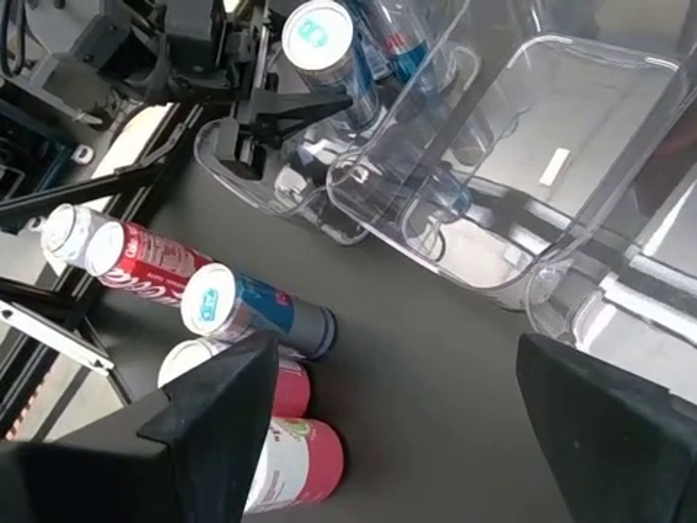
Given pixel (683, 185) and pixel (48, 278), the farther one from the lens is pixel (48, 278).
Pixel (511, 471) lies at a distance from pixel (315, 223) of about 28.1 cm.
Along the camera's viewing axis, pixel (263, 122) is 37.7 cm out.
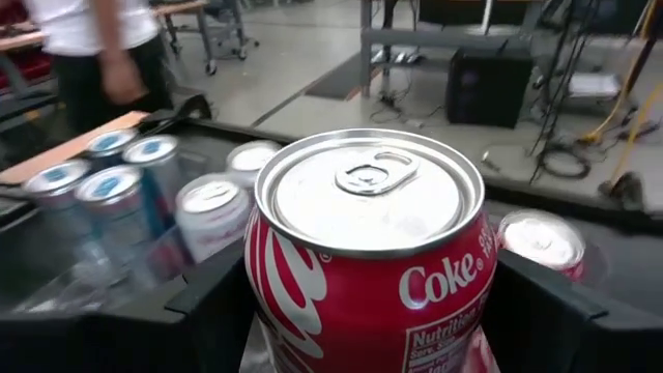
Given pixel (333, 32) and pixel (251, 265), the farther one from the lens is pixel (333, 32).
Pixel (198, 124) lies at a distance from pixel (386, 73) of about 268.7 cm.
Along the camera's viewing axis, pixel (386, 73) is 309.3 cm out.
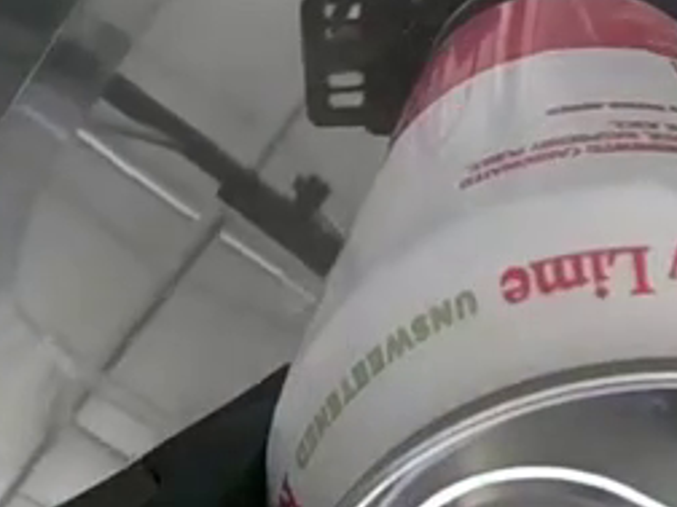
Given pixel (557, 221) and pixel (71, 223), the farther one from the lens is pixel (71, 223).
Pixel (390, 20) lies at a distance from pixel (159, 199) of about 6.9 cm.
Along the camera's viewing axis, pixel (159, 199) is 21.5 cm out.
